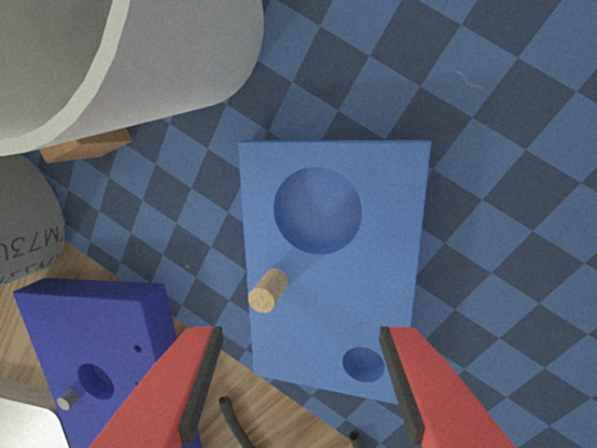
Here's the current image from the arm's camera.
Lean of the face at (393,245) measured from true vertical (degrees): 90
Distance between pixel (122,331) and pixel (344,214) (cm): 13.0
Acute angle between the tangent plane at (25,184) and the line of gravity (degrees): 0
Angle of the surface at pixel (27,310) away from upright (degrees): 90
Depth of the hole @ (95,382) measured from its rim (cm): 1.0
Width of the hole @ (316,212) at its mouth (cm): 3.5
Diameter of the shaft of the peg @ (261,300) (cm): 1.0
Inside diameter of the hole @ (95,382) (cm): 2.6
